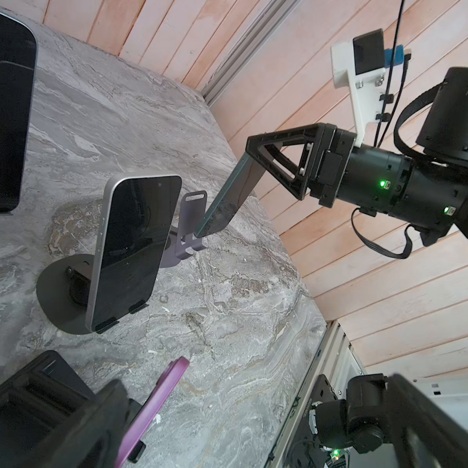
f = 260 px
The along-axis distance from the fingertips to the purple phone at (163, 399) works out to 3.2 centimetres.
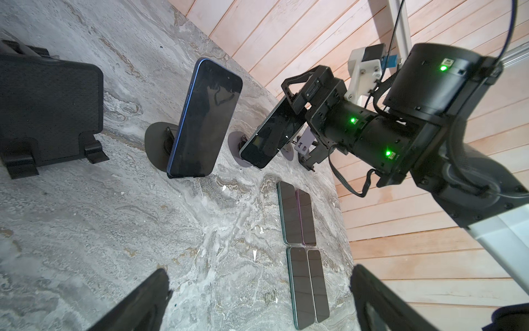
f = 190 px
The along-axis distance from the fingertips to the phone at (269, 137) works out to 25.9 centimetres.
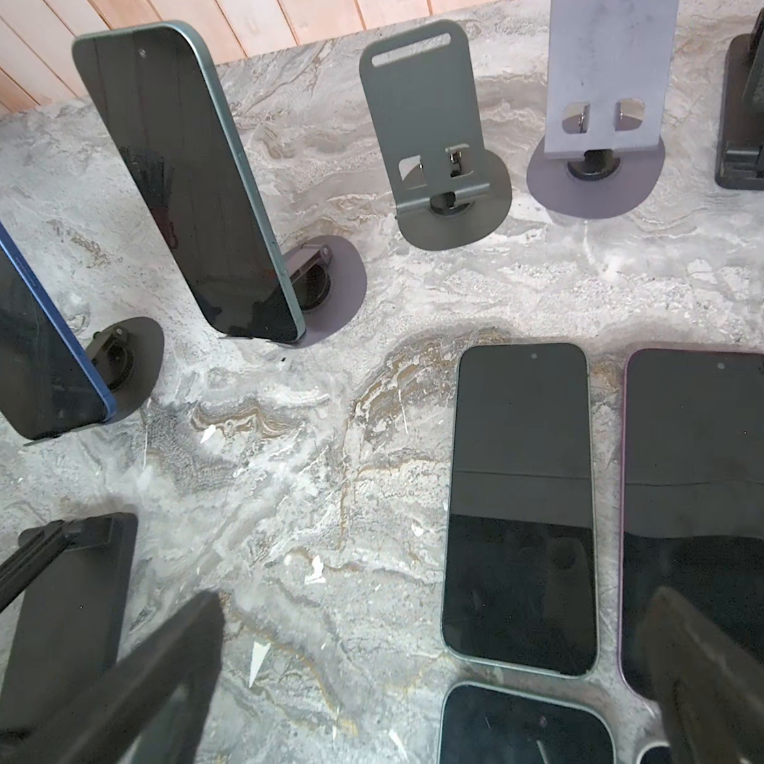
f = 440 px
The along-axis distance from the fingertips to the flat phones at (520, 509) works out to 10.6 centimetres.
